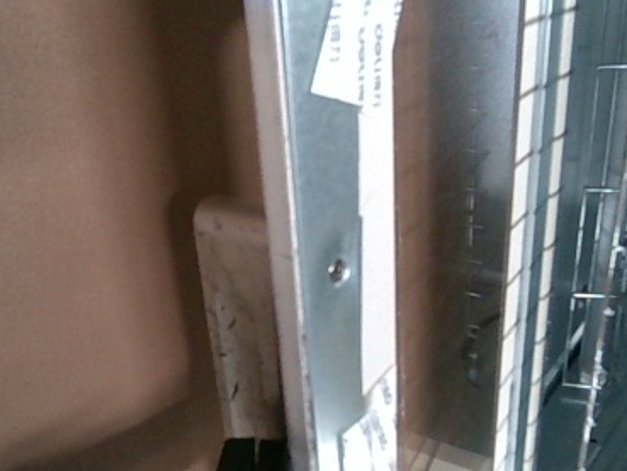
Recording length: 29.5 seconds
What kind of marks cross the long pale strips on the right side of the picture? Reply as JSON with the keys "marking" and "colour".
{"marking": "thin lines", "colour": "dark"}
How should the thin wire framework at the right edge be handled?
Hold it gently and avoid pressing hard on the thin wires, so they don't bend.
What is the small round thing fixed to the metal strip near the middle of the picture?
It is a screw or similar small metal fastener.
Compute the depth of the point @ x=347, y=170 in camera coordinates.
Roughly 11.7 cm
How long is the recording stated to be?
29.5 seconds
